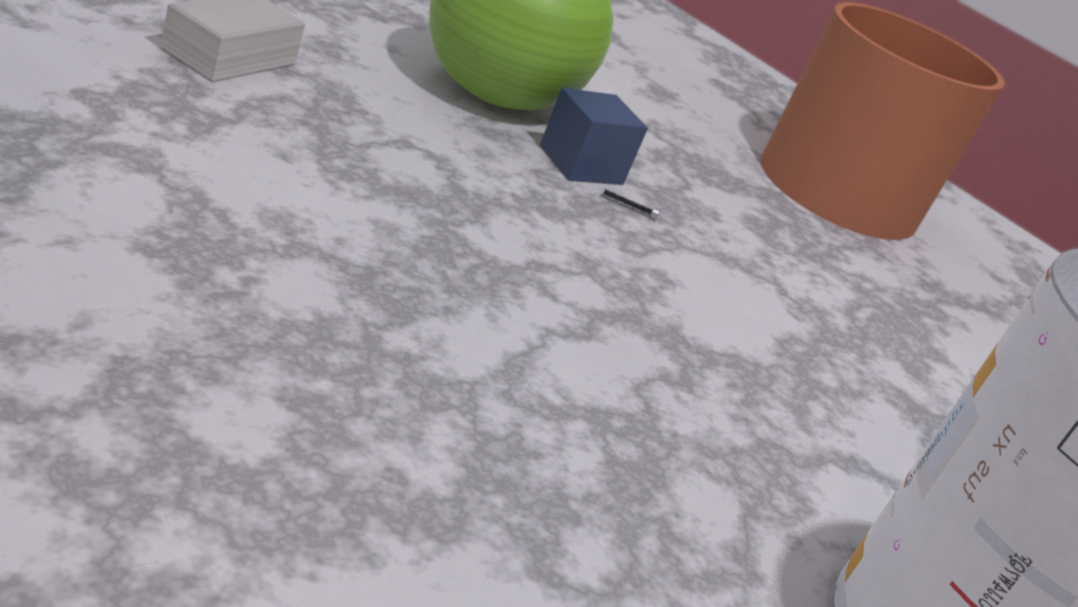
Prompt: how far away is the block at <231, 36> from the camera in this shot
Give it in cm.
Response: around 41.7 cm

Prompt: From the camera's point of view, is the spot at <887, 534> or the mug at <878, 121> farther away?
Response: the mug at <878, 121>

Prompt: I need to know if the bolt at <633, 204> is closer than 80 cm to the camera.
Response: yes

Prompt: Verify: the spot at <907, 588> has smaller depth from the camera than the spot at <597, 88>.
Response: yes

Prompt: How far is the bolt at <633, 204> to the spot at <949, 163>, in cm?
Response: around 15.3 cm

